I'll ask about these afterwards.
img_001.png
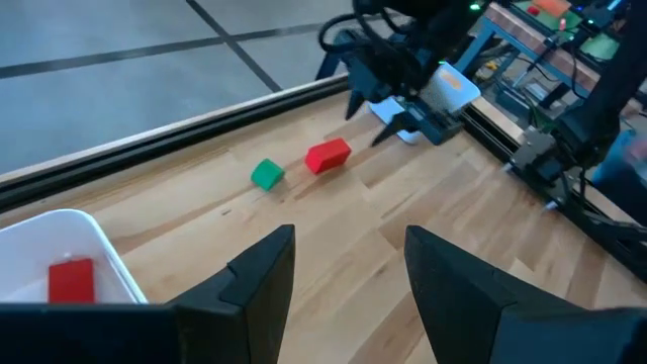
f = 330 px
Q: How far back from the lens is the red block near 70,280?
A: 28.0 cm.
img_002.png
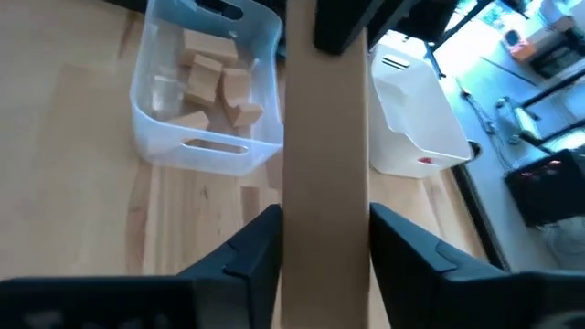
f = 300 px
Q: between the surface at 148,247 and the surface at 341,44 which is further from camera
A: The surface at 148,247.
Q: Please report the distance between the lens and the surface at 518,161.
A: 290.4 cm.
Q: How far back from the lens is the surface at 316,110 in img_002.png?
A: 10.1 cm.
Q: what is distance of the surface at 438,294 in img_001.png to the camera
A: 8.2 cm.
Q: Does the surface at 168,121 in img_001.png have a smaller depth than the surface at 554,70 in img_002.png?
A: Yes.
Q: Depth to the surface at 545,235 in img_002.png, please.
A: 251.2 cm.
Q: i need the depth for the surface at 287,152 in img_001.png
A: 48.2 cm.
